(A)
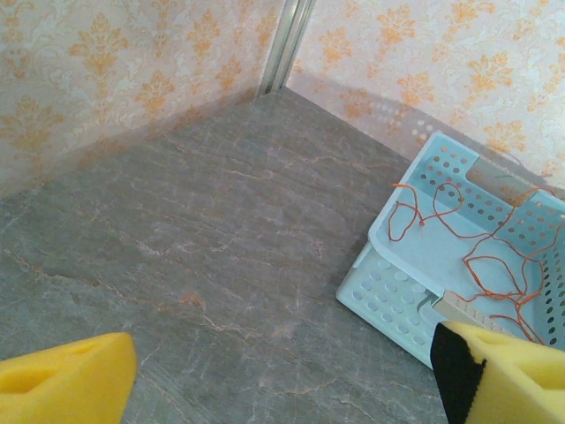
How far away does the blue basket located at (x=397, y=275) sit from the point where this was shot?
About 25.4 cm
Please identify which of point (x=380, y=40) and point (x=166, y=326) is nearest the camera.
Point (x=166, y=326)
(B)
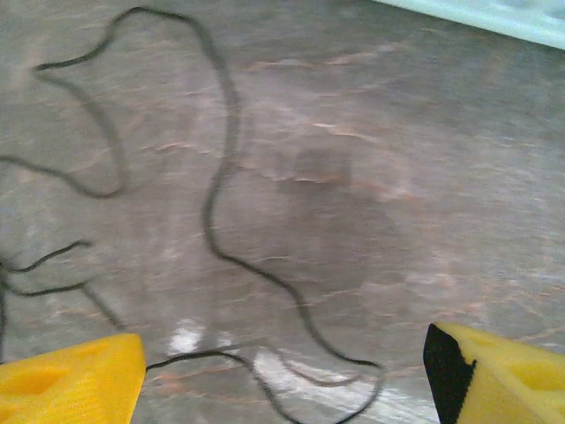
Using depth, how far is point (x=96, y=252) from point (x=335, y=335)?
About 10.5 cm
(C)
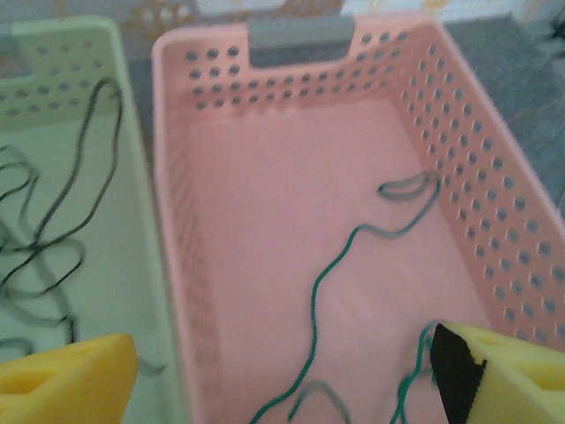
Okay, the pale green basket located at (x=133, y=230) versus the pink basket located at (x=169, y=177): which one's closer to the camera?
The pink basket
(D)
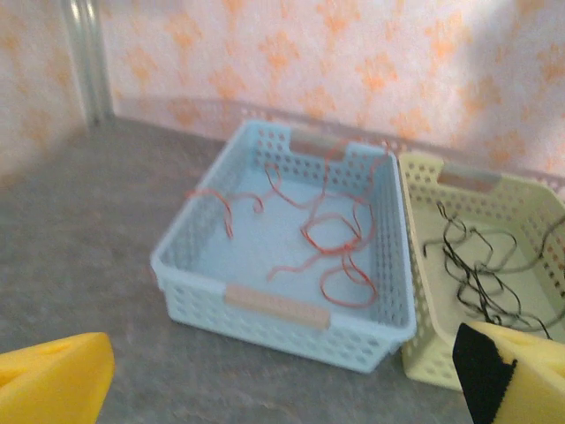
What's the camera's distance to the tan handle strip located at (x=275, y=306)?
About 25.2 cm
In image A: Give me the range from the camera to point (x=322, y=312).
About 29.8 cm
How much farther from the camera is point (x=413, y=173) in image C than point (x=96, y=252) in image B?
14.7 cm
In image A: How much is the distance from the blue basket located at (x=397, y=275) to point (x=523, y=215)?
About 29.9 cm
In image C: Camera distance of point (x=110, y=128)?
About 28.8 cm
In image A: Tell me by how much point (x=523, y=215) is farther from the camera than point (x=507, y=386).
About 37.8 cm
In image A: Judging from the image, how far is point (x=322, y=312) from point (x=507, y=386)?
About 24.0 cm
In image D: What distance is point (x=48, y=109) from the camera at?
About 50.1 cm
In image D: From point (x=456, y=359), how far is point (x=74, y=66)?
About 62.1 cm
